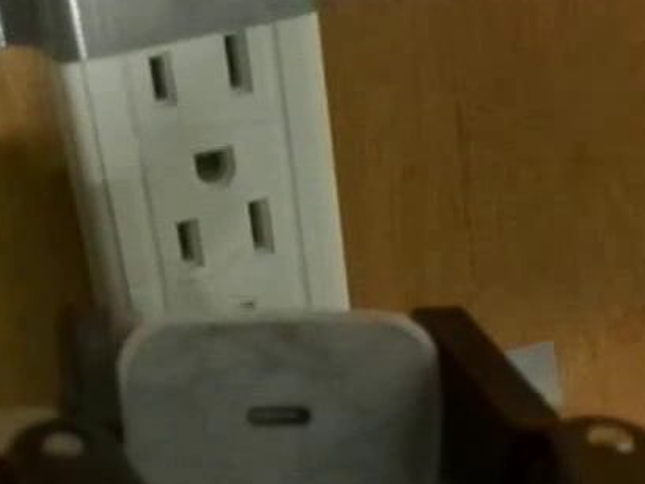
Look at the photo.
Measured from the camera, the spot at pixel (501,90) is 0.242 m away.
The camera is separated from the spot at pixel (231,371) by 0.150 m.
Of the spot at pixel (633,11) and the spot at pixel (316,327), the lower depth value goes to the spot at pixel (316,327).
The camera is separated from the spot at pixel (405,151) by 0.239 m.
